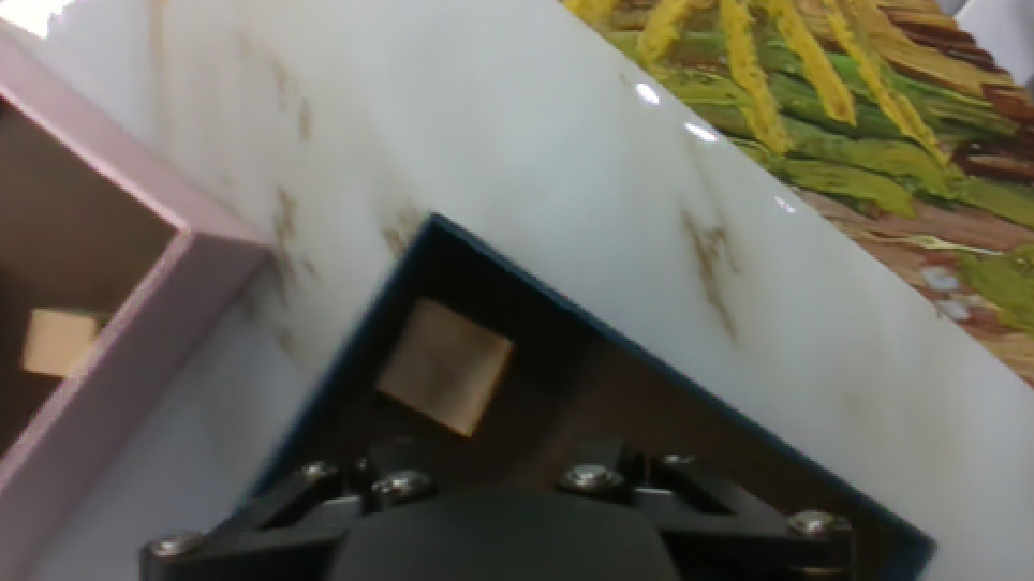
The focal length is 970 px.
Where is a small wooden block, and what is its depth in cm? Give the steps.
Position in the image: (449, 359)
Edges: (400, 343), (494, 390)
Size in the image = √((494 − 400)² + (390 − 343)²) = 105 px
Physical size ≈ 3.2 cm
Distance from the camera = focal length × physical size / size in the image = 970 × 3.2 / 105 = 29.6 cm
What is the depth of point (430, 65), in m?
0.32
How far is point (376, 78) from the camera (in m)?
0.32
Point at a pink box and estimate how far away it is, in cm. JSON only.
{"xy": [181, 258], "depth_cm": 25.0}
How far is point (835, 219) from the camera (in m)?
0.31
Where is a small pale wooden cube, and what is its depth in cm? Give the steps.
Position in the image: (63, 331)
Edges: (56, 377), (69, 309)
Size in the image = √((69 − 56)² + (377 − 309)²) = 69 px
Physical size ≈ 2.0 cm
Distance from the camera = focal length × physical size / size in the image = 970 × 2.0 / 69 = 28.1 cm
